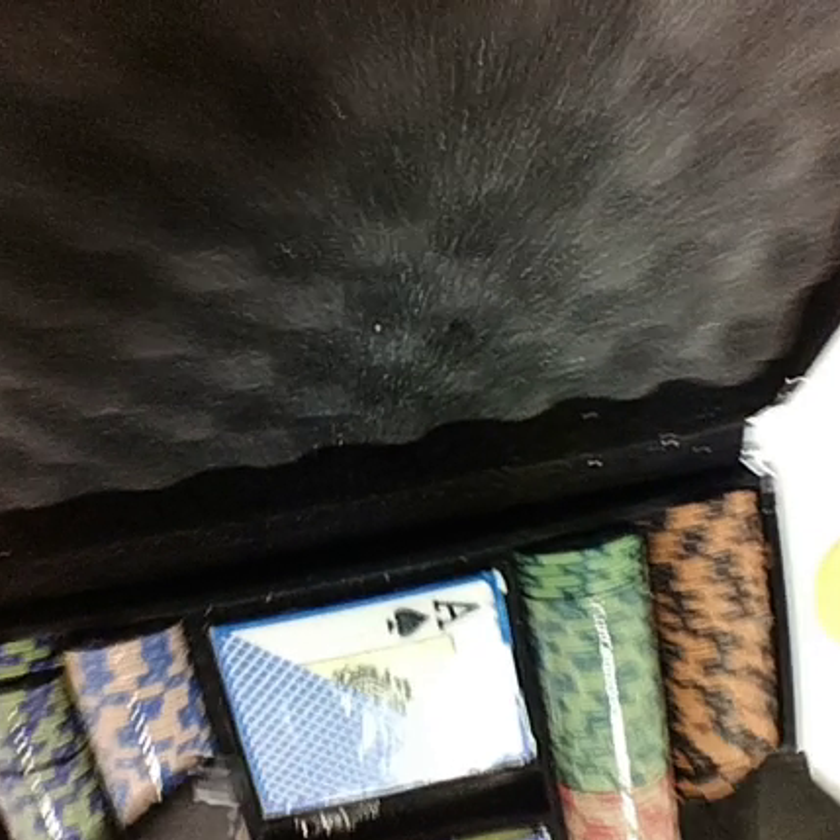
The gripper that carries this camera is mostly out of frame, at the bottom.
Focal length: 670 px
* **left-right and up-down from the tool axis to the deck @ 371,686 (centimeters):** 3.9 to the left; 5.7 down
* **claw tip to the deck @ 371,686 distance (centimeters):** 10.7
